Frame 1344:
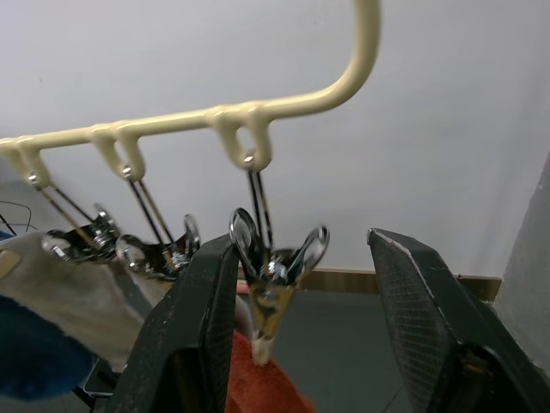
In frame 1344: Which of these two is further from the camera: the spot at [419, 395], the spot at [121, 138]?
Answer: spot at [121, 138]
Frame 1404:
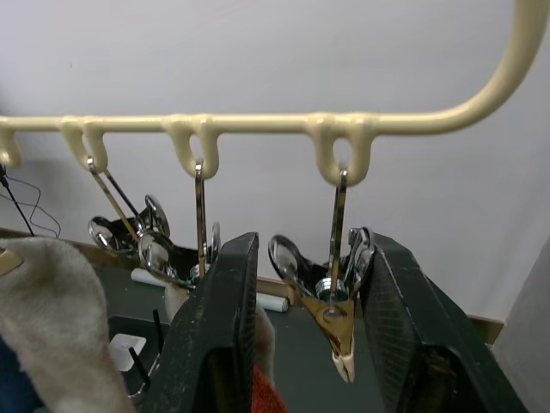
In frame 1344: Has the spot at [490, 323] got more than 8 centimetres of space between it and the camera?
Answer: Nope
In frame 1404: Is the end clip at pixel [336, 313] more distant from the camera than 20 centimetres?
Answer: Nope
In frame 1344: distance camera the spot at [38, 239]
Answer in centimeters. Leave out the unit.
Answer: 20.4
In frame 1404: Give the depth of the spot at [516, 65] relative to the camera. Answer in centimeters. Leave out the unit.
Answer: 7.2
